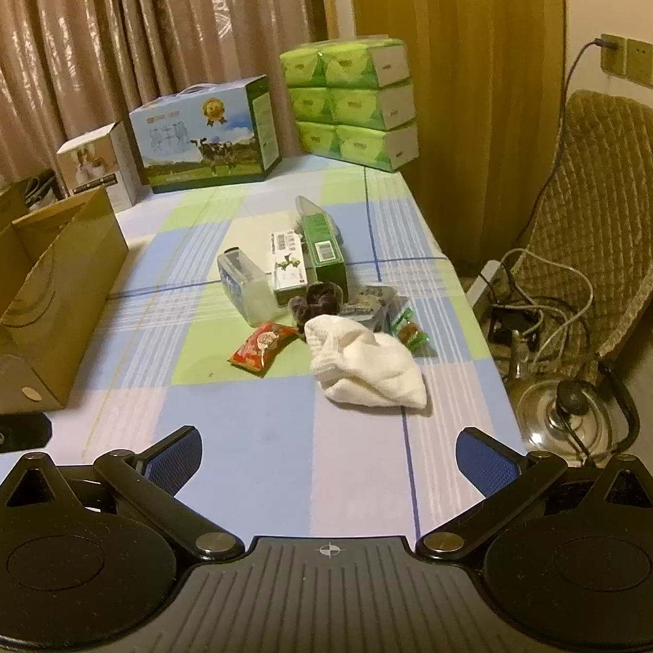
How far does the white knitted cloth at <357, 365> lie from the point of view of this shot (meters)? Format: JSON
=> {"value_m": 0.300}
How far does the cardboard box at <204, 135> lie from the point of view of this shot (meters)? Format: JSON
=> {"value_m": 0.665}
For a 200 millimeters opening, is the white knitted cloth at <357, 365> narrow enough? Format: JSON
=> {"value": true}
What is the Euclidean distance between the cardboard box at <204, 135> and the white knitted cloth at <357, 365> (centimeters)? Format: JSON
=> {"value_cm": 61.6}
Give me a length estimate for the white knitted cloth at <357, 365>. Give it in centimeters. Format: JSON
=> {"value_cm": 9.3}
